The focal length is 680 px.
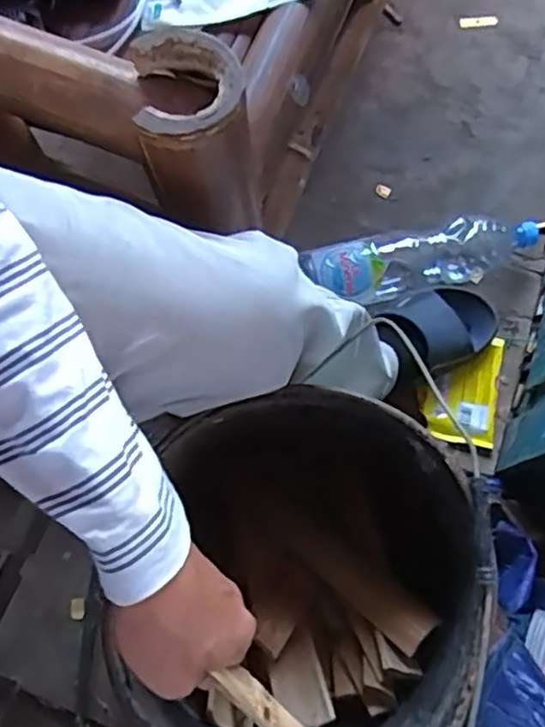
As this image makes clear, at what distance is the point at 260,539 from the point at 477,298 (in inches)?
17.39

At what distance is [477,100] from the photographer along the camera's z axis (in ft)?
3.265

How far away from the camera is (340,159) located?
101.5 centimetres

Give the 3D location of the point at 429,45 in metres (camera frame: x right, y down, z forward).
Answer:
(0.234, -0.476, 1.010)

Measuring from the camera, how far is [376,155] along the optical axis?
100.6cm

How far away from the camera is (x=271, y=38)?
2.130ft

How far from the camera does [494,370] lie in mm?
911

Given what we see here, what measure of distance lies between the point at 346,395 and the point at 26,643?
1.796 ft

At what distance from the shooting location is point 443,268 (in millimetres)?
923

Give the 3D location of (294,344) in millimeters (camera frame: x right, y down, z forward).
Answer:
(15, -14, 470)

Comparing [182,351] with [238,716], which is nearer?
[182,351]

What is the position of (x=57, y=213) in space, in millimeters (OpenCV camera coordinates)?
(-130, -91, 408)

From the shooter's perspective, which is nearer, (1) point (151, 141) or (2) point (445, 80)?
(1) point (151, 141)

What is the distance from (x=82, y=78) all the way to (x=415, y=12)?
30.47 inches

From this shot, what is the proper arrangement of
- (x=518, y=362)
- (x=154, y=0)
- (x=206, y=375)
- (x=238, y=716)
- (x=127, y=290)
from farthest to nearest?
1. (x=518, y=362)
2. (x=154, y=0)
3. (x=238, y=716)
4. (x=206, y=375)
5. (x=127, y=290)

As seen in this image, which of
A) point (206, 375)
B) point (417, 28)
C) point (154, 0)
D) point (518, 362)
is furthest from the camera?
point (417, 28)

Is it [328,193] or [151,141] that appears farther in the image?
[328,193]

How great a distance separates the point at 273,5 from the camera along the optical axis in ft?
2.113

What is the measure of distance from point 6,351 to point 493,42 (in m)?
0.980

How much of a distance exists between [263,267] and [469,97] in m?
0.710

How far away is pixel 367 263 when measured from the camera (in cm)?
87.0

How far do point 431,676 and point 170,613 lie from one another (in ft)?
0.961

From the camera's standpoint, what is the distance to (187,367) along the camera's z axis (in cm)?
44.6
